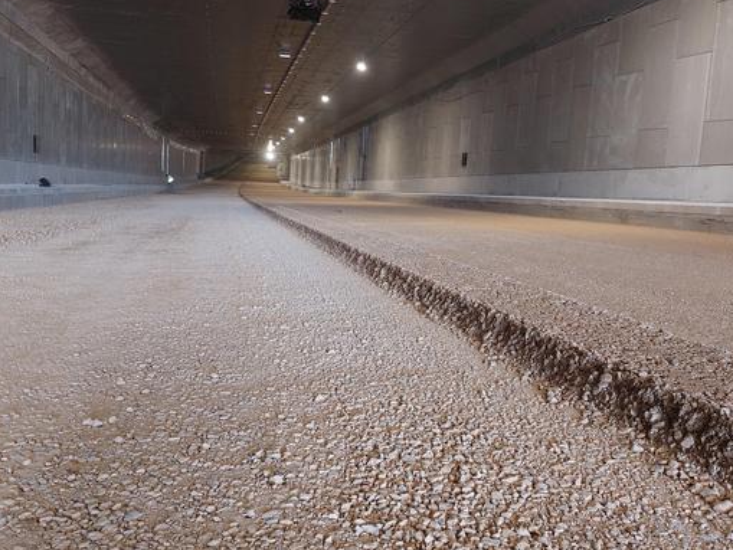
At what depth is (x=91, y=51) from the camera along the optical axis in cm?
2219

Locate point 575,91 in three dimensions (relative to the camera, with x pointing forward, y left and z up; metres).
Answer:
(14.44, -5.36, 4.71)

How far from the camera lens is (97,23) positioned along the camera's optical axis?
61.4 ft

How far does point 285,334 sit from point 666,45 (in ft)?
38.8

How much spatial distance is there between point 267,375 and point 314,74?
25.8 meters

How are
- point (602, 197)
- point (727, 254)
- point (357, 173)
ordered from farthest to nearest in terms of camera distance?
1. point (357, 173)
2. point (602, 197)
3. point (727, 254)

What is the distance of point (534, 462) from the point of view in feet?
4.88

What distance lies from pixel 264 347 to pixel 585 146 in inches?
520

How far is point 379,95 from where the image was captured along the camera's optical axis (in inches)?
1201

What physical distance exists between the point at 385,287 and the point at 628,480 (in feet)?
8.71

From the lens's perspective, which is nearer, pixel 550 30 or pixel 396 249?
pixel 396 249

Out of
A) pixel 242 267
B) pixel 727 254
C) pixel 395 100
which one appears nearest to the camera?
pixel 242 267

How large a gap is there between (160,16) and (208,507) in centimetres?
1942

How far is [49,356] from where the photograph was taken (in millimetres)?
2323

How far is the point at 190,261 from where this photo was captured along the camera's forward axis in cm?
508

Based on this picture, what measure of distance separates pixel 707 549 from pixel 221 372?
1.57 metres

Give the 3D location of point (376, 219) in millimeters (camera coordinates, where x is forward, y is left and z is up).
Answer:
(10317, -189, 993)

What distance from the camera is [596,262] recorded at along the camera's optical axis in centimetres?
466

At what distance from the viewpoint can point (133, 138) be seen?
35306mm

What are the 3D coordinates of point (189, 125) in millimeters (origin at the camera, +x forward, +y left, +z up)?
(48649, 14677, 12440)

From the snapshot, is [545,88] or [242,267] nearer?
[242,267]

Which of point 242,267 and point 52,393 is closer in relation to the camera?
point 52,393

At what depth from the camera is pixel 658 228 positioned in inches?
399
